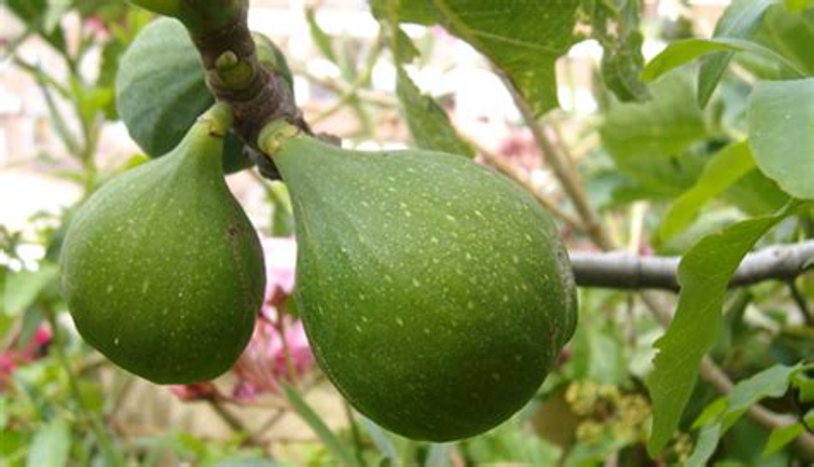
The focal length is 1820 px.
Is the width of the green fig at x=423, y=282 above 4 inches?
=> No
Depth to the green fig at x=423, y=282, please. Answer in a sentence.
=> The distance between the lens and the green fig at x=423, y=282 is 12.2 inches.
